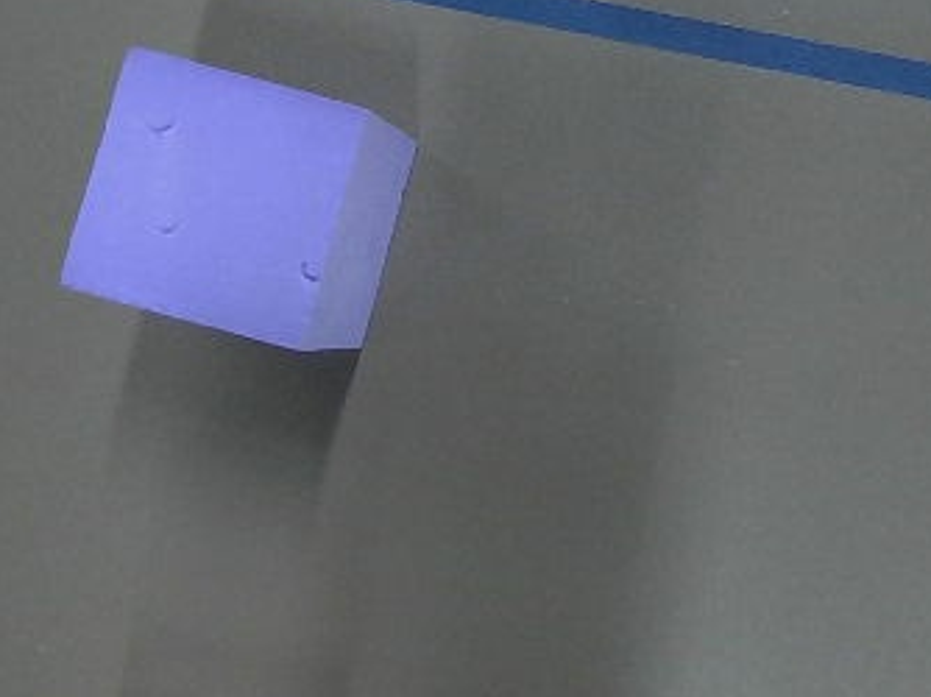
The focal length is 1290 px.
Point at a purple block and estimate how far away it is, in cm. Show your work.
Pixel: (238, 210)
Edge pixels: (94, 164), (387, 244)
Apparent size = sqrt((387 - 94)**2 + (244 - 164)**2) = 304 px
Physical size ~ 7.8 cm
Depth = focal length * physical size / apparent size = 1290 * 7.8 / 304 = 33.1 cm
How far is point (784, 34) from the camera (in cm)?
36.6
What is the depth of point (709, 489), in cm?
35.8
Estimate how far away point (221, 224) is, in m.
0.31
